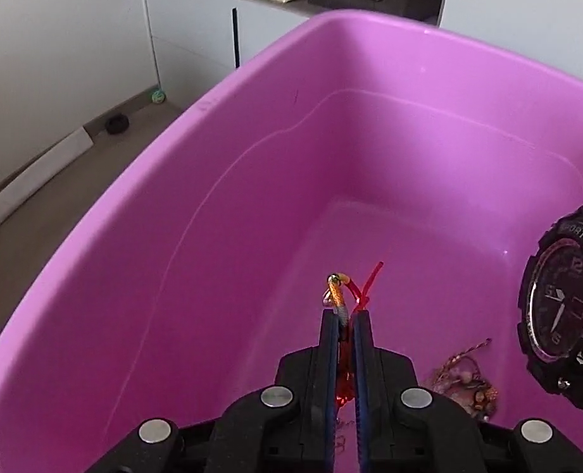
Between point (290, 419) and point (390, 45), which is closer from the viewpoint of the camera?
point (290, 419)

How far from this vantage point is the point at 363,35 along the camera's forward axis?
25.6cm

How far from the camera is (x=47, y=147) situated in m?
1.116

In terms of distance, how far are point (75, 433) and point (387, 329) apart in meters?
0.237

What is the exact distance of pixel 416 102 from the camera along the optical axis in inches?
11.05

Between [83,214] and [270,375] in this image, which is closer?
[270,375]

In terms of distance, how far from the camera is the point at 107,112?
123.1cm

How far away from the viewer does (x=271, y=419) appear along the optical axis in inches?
2.89

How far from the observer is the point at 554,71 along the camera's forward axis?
0.696 feet

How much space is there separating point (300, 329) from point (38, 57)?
116.9 centimetres

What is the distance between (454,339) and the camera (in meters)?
0.284

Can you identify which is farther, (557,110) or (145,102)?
(145,102)

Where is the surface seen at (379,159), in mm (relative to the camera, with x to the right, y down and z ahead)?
(77, -68, 331)

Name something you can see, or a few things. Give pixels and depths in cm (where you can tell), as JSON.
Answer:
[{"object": "red cord bracelet", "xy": [342, 301]}, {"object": "big purple plastic tub", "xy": [244, 155], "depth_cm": 20.7}, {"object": "pinkish beaded bracelet", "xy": [465, 380]}]

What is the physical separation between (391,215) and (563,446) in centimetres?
32.1

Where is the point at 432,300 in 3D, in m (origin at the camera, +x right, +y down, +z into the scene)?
(0.117, 0.054, 0.308)

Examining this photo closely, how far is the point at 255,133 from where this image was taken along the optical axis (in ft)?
0.694

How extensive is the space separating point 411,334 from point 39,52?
123.5 cm
